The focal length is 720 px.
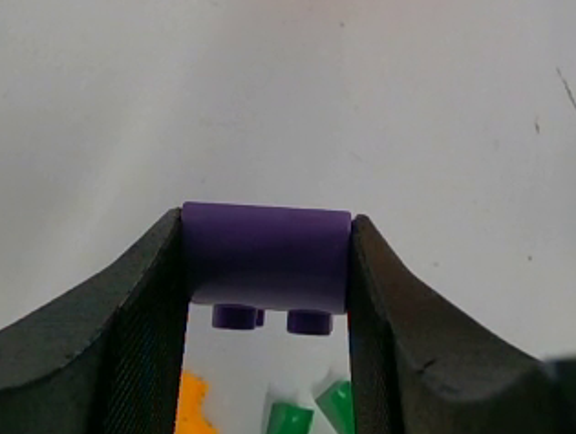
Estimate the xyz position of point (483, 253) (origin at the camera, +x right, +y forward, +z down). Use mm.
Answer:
(122, 449, 22)

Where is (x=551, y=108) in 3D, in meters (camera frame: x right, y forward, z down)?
(0.189, 0.504, -0.077)

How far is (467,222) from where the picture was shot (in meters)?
0.451

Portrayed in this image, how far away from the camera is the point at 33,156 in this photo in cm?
36.1

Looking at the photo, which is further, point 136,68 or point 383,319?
point 136,68

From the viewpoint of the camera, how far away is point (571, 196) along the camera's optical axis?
0.489 meters

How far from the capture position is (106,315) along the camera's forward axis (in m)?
0.093

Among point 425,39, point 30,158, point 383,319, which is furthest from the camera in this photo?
point 425,39

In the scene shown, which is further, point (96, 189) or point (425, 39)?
point (425, 39)

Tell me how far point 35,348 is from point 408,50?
42.1 cm

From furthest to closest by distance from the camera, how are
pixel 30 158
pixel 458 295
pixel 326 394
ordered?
pixel 458 295 > pixel 326 394 > pixel 30 158

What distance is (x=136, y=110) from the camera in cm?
38.7

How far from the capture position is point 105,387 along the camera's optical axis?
0.084m

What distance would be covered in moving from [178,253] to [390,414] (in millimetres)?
68

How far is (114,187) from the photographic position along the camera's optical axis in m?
0.372

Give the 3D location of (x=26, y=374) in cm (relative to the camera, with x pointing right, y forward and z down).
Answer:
(-2.5, 7.0, 1.5)

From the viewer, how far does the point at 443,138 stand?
46.0 cm

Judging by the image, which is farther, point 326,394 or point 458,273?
point 458,273

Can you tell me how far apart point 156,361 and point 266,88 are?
32.6cm

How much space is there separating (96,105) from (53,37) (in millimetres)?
44

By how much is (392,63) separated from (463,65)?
57 mm

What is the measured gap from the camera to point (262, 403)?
0.374m

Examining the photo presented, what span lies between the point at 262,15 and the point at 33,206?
0.586 feet
